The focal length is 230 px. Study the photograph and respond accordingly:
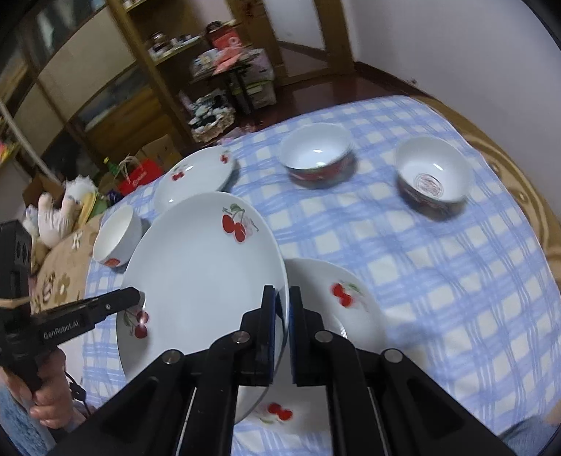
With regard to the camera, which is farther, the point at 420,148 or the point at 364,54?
the point at 364,54

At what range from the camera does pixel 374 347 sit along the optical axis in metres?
0.176

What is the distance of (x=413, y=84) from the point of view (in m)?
1.130

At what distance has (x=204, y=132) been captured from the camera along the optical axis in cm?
116.6

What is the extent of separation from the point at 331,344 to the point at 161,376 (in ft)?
0.192

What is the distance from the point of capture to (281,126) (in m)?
0.442

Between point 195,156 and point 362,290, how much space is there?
17.16 inches

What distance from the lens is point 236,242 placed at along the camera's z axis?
0.543 ft

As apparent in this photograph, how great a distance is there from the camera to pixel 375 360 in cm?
6.5

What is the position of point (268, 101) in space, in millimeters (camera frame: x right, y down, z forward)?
(-85, -928, 1469)

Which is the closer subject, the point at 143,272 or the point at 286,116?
the point at 143,272

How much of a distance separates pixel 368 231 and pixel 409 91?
1.593 m

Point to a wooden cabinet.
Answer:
(110, 88)

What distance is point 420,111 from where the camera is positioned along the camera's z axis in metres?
0.368

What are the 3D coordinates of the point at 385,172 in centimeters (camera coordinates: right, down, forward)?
(15.6, -8.3, 30.5)

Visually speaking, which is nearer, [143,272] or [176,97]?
[143,272]

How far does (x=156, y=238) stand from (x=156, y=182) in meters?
0.381

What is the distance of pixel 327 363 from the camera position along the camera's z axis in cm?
6.6

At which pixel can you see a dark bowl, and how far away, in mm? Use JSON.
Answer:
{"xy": [433, 179], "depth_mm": 263}
